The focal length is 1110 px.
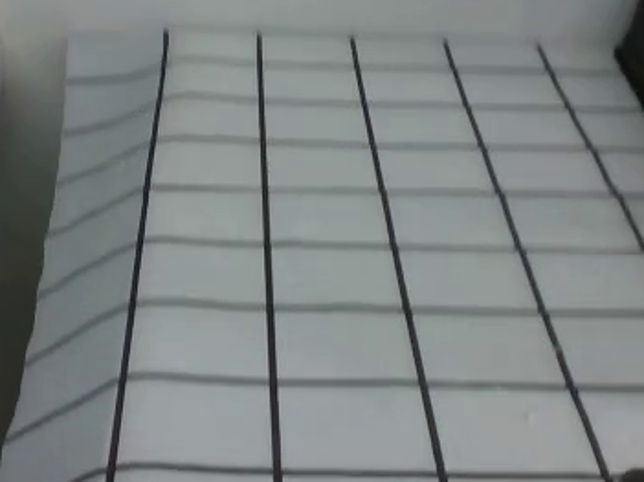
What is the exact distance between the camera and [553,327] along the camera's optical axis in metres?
0.437

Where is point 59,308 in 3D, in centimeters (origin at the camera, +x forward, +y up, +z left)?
(42.7, -2.6, 10.1)

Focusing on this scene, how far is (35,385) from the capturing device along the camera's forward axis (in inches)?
15.44

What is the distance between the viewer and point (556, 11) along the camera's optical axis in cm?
62.5

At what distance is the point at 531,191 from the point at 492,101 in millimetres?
87

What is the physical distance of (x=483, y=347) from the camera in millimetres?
423

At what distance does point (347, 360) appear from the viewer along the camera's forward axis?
41.0 centimetres

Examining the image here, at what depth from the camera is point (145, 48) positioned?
0.604 meters

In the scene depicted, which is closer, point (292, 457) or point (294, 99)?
point (292, 457)

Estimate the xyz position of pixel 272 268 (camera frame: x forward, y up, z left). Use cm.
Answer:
(45.2, -1.1, 2.0)

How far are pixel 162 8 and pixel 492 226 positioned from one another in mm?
229

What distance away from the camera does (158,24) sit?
60.9cm

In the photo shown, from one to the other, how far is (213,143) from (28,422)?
0.193m

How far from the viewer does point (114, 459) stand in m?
0.361

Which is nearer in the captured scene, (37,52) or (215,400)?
(215,400)

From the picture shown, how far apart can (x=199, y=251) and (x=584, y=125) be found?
228mm

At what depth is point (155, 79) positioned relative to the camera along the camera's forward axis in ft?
1.896

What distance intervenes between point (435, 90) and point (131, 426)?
29.2cm

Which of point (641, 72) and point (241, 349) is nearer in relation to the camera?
point (241, 349)

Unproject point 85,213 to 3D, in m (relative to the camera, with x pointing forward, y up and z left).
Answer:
(0.481, 0.012, 0.103)

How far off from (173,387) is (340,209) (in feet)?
0.446
